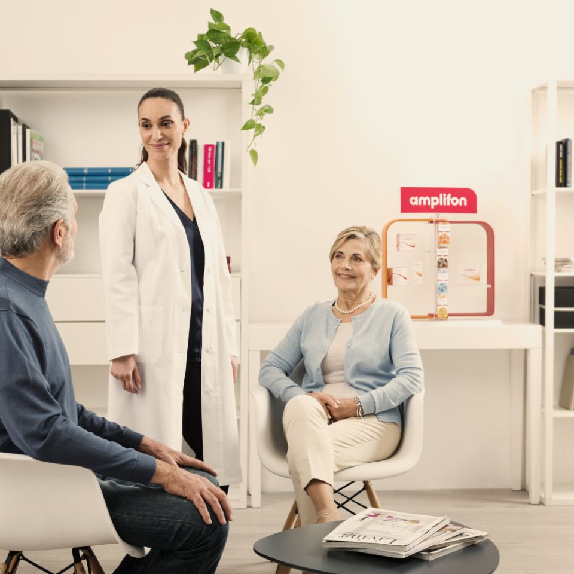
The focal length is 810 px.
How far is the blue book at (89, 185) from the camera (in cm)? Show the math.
Edge pixels: (70, 185), (108, 185)
Physical span ≈ 17.8 cm
Span in the image = 108 − 70 = 38 px
Depth = focal length × physical span ÷ span in the image = 810 × 17.8 ÷ 38 = 379.4 cm
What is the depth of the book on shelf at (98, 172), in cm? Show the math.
Edge pixels: (65, 171), (132, 171)
Physical span ≈ 31.3 cm
Span in the image = 132 − 65 = 67 px
Depth = focal length × physical span ÷ span in the image = 810 × 31.3 ÷ 67 = 378.4 cm
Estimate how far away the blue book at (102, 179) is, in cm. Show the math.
Edge pixels: (69, 176), (128, 176)
Physical span ≈ 27.2 cm
Span in the image = 128 − 69 = 59 px
Depth = focal length × physical span ÷ span in the image = 810 × 27.2 ÷ 59 = 373.4 cm
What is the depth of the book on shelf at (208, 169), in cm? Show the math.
Edge pixels: (209, 143), (208, 189)
Physical span ≈ 21.3 cm
Span in the image = √((209 − 208)² + (189 − 143)²) = 46 px
Depth = focal length × physical span ÷ span in the image = 810 × 21.3 ÷ 46 = 375.1 cm
